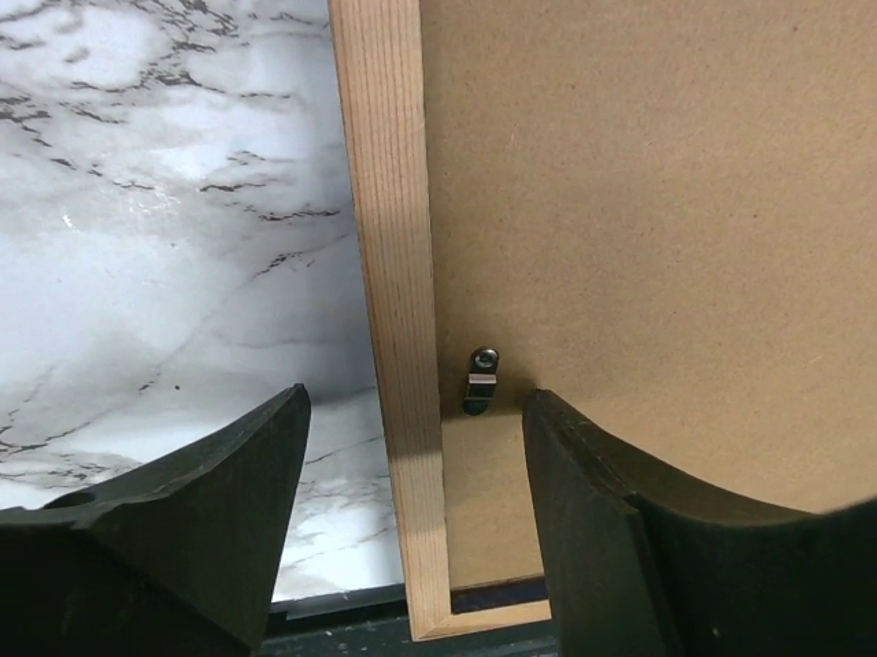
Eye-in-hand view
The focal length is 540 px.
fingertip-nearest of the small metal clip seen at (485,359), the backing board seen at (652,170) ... The small metal clip.
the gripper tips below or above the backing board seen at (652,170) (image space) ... Below.
